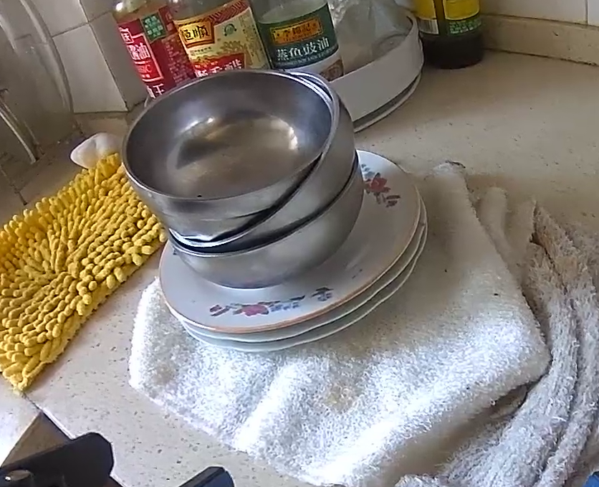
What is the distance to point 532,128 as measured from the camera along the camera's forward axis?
0.412m

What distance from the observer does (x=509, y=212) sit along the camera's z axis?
1.042 ft

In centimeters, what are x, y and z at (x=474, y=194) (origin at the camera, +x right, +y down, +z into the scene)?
(12.0, -3.7, 35.8)

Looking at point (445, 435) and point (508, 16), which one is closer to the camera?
point (445, 435)

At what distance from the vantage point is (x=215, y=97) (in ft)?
0.967

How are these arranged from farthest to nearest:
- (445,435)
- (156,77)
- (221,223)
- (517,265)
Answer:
(156,77), (517,265), (221,223), (445,435)

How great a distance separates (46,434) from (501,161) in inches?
14.82

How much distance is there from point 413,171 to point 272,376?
0.670 feet

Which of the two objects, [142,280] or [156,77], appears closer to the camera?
[142,280]

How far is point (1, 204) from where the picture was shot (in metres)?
0.657

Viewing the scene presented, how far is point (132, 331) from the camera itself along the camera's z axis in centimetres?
34.9

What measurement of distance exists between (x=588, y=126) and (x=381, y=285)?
0.264 m

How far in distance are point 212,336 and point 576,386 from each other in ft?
0.607

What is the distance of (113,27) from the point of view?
0.567m

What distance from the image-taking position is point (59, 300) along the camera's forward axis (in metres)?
0.389

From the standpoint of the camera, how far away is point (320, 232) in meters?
0.259

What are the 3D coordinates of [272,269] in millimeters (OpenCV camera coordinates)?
(-13, 12, 263)

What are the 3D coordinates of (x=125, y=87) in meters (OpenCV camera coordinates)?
(-0.212, -0.191, 0.602)

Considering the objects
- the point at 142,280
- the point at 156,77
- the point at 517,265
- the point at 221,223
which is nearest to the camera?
the point at 221,223

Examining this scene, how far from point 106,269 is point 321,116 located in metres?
0.214

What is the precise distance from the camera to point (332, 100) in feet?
0.868

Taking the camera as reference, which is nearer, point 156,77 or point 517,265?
point 517,265

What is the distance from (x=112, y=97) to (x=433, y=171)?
425mm
